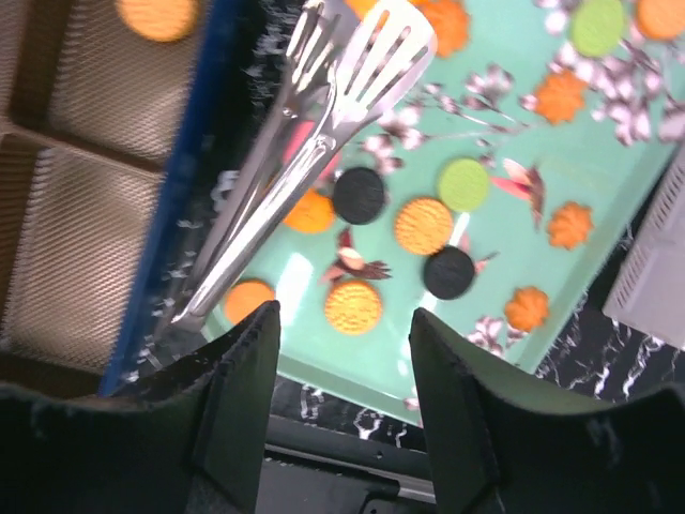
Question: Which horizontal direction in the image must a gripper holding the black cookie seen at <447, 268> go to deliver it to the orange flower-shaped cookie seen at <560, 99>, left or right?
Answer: right

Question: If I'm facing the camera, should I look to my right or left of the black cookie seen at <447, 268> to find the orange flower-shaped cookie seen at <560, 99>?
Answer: left

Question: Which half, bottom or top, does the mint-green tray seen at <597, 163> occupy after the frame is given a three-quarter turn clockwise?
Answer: top

